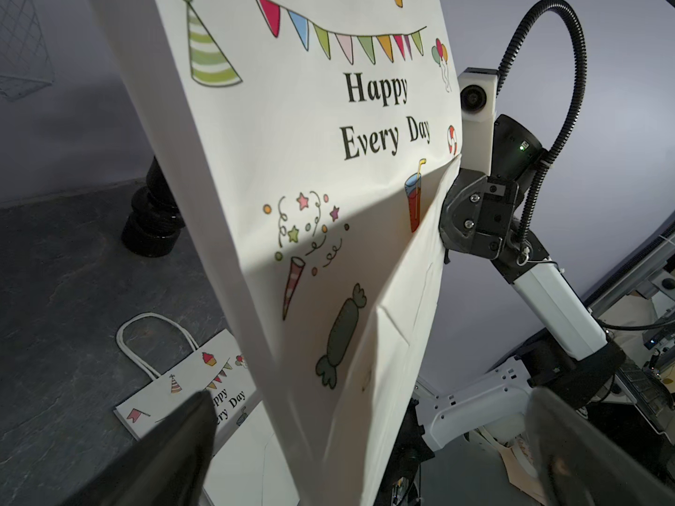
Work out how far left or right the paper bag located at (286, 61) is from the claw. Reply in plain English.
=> For the fingers to line up with the paper bag located at (286, 61), the hand should shift 2.9 cm left.
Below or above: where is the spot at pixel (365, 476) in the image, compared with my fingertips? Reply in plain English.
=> The spot at pixel (365, 476) appears below the fingertips in the image.
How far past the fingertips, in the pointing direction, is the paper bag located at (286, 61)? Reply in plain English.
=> The along-axis distance from the fingertips to the paper bag located at (286, 61) works out to 7.0 cm.
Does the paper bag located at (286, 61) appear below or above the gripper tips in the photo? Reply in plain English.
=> The paper bag located at (286, 61) appears above the gripper tips in the photo.
